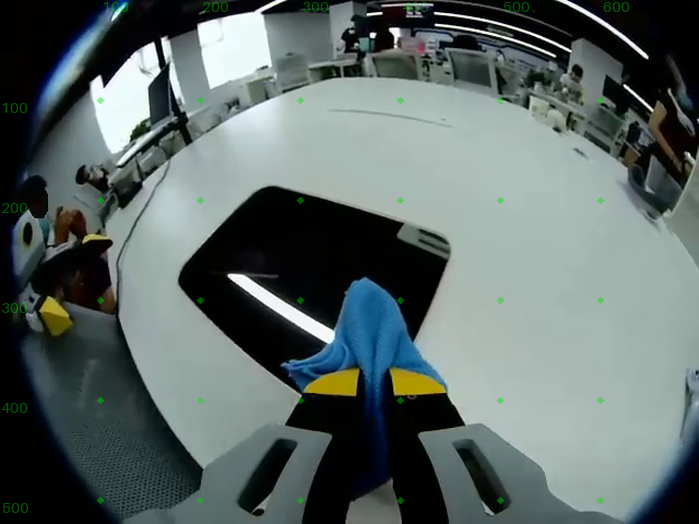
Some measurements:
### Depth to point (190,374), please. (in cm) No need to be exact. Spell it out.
Thirteen centimetres.

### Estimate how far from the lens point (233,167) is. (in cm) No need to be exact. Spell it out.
Thirty-one centimetres.

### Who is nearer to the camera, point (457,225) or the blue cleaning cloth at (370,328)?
The blue cleaning cloth at (370,328).

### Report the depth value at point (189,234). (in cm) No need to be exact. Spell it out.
Twenty-two centimetres.

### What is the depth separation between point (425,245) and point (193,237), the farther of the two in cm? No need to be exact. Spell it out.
Four centimetres.

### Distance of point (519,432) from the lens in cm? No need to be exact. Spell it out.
Nine centimetres.

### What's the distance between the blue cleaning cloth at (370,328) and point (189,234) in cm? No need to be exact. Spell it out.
Twenty-five centimetres.

